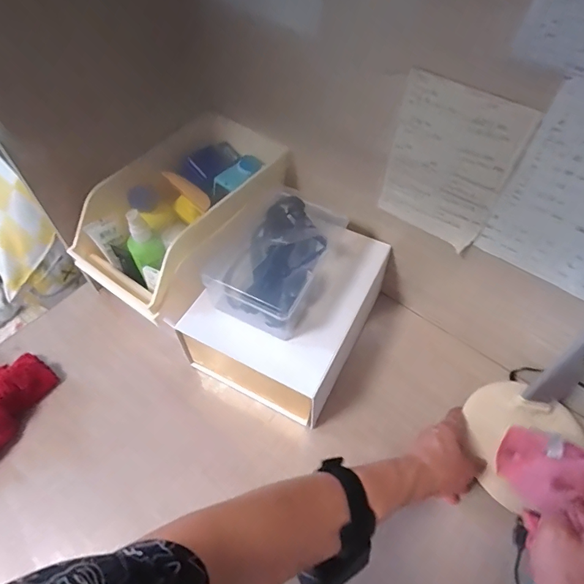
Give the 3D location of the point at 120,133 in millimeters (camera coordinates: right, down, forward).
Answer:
(-254, -235, 602)

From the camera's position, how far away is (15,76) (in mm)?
394

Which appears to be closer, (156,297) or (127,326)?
(156,297)

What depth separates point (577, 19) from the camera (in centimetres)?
28.1

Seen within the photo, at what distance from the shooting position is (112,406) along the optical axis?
0.547m

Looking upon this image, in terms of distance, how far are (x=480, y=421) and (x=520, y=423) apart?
0.140 ft

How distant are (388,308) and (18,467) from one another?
0.529 m

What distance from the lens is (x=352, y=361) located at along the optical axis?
57.2 centimetres

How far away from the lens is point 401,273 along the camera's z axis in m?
0.610

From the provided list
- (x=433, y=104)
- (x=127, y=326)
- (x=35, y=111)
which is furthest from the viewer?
(x=127, y=326)

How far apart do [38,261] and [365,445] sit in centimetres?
70.9

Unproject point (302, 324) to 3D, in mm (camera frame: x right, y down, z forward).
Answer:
(13, 38, 482)

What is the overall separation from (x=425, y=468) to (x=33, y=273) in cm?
80.0

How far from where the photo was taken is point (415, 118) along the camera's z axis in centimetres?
40.9

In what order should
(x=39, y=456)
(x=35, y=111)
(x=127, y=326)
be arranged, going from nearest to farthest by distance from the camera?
(x=35, y=111)
(x=39, y=456)
(x=127, y=326)

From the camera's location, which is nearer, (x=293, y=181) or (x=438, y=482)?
(x=438, y=482)

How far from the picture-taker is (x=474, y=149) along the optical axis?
392 millimetres

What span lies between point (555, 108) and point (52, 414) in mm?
637

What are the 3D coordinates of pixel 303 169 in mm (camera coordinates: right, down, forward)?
(18, -187, 621)

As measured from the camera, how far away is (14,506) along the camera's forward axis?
46.8cm

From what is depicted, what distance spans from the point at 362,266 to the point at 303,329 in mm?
123

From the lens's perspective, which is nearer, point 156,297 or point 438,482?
point 438,482

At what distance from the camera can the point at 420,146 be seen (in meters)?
0.427
